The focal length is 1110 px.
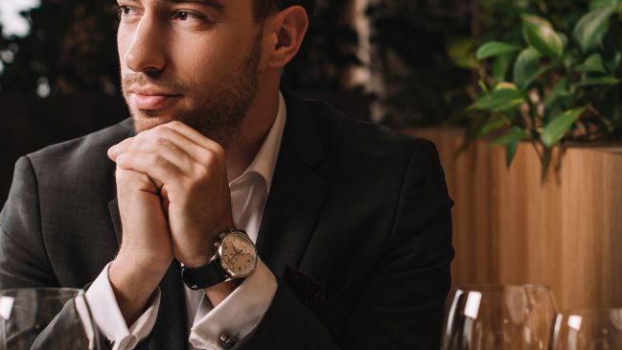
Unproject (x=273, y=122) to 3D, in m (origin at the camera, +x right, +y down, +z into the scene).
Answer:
(-0.06, -0.08, 1.66)

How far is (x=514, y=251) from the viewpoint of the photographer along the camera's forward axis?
208 cm

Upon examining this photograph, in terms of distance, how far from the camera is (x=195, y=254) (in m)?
1.27

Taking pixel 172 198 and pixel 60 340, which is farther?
pixel 172 198

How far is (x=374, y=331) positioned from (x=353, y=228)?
0.51 ft

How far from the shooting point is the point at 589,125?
72.3 inches

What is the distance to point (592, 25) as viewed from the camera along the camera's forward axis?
5.57ft

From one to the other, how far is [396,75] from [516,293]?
295cm

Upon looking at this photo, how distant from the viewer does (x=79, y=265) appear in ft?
5.04

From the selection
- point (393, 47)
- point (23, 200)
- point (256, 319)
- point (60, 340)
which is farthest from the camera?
point (393, 47)

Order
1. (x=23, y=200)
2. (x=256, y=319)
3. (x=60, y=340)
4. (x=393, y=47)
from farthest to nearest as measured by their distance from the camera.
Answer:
(x=393, y=47) → (x=23, y=200) → (x=256, y=319) → (x=60, y=340)

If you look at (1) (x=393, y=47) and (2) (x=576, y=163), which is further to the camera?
(1) (x=393, y=47)

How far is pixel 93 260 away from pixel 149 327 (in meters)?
0.28

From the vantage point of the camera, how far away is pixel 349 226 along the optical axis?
155cm

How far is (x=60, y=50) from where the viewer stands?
3464mm

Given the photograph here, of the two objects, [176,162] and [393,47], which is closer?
[176,162]

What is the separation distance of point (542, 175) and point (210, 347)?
732 millimetres

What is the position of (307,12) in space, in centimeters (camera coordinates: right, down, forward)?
(-1, -24, 165)

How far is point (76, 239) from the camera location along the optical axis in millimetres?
1536

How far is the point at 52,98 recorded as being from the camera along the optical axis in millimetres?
3318

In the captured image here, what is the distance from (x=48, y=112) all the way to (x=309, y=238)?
1.95 metres

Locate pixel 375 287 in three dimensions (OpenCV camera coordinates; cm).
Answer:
(9, 15, 154)

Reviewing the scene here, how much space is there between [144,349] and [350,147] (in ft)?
1.65
